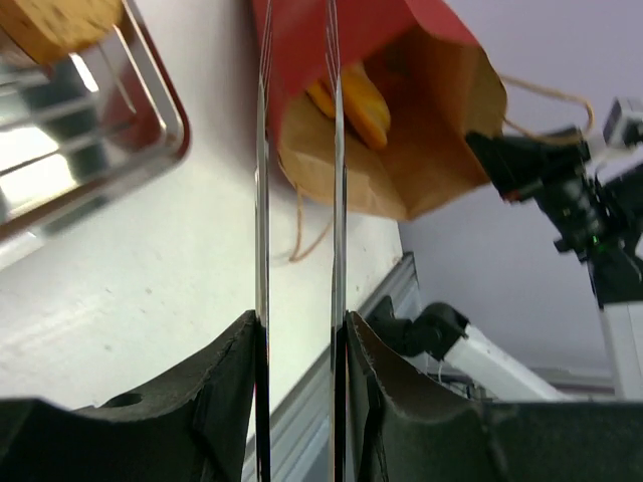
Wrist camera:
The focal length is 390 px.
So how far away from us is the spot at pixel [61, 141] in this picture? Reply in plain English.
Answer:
Its depth is about 25.5 cm.
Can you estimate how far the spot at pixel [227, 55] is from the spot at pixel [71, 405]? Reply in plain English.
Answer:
34.1 cm or so.
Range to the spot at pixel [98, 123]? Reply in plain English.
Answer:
It's 27.7 cm away.
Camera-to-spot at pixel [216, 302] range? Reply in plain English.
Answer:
Close to 36.9 cm.
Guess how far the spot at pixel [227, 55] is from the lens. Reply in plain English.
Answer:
I'd estimate 40.2 cm.
